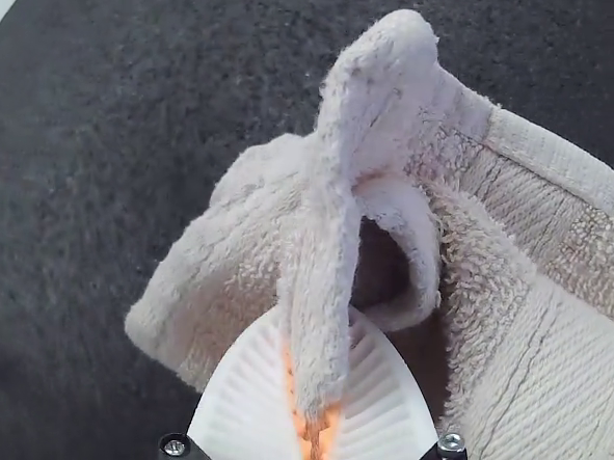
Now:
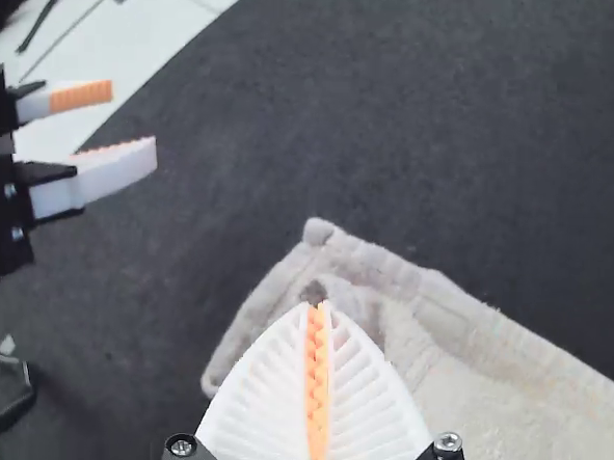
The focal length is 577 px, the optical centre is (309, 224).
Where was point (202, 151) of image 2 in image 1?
[116, 6]
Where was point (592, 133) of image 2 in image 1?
out of view
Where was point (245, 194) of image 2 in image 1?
[166, 45]
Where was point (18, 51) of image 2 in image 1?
out of view
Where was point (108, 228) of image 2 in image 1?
[11, 125]
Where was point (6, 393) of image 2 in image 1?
out of view
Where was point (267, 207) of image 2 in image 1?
[193, 55]
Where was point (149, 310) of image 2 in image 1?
[50, 222]
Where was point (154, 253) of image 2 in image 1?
[57, 144]
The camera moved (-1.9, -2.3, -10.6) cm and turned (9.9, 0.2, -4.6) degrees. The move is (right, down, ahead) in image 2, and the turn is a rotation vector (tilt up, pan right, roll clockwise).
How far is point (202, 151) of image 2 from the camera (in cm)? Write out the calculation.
Match in image 1: (116, 6)
Lens distortion: too large to triangulate
Depth by eye ~ 37.6 cm
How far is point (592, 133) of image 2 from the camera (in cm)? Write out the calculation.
Match in image 1: out of view, so can't triangulate
Depth by eye ~ 27.5 cm
